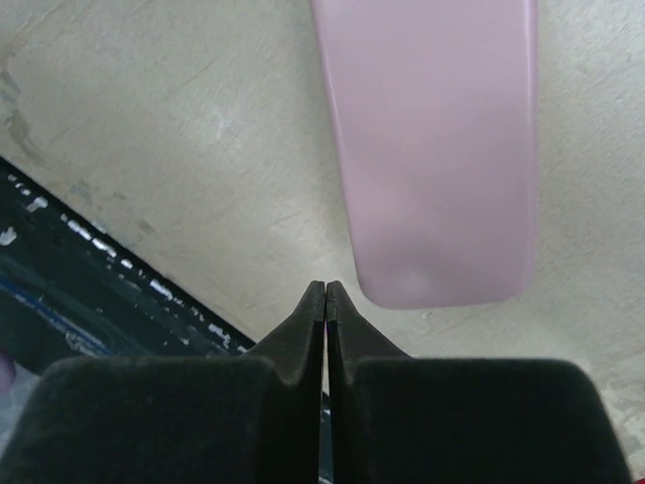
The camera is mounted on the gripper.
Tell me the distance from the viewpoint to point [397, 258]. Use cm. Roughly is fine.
~16 centimetres
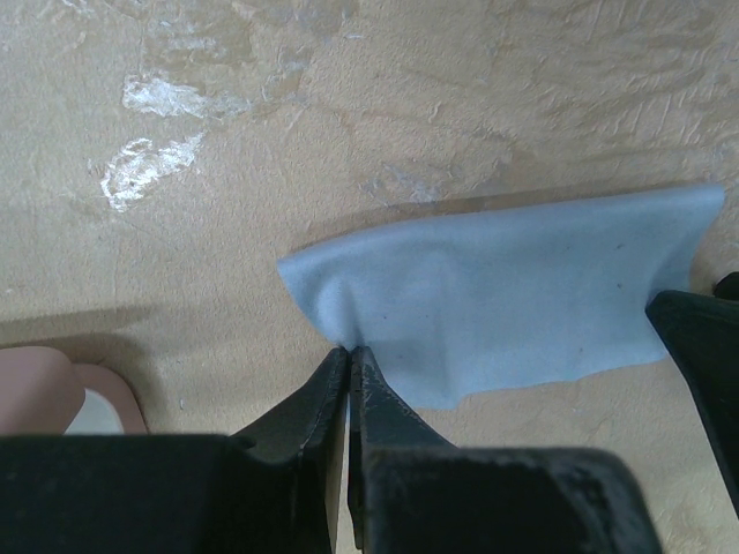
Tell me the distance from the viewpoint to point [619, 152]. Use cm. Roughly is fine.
~14 centimetres
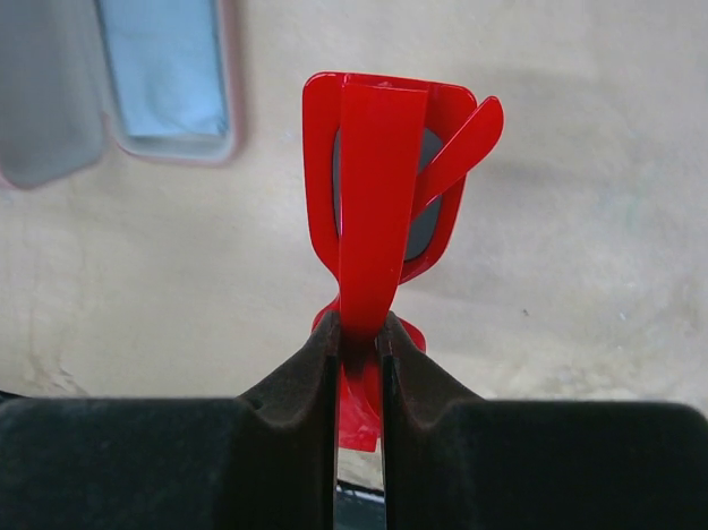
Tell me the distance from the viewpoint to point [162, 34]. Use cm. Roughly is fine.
~21 centimetres
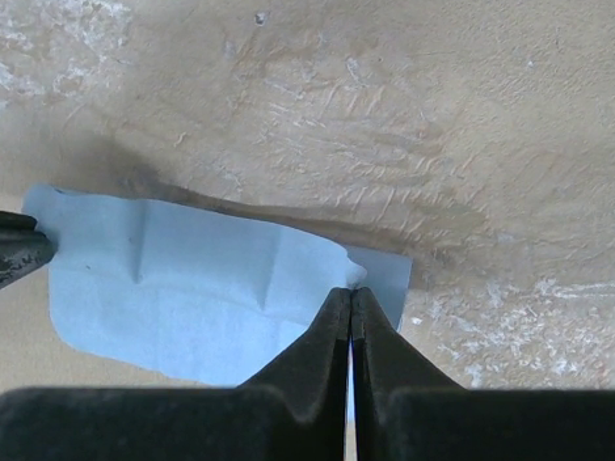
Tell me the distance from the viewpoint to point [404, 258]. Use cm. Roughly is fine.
~17 centimetres
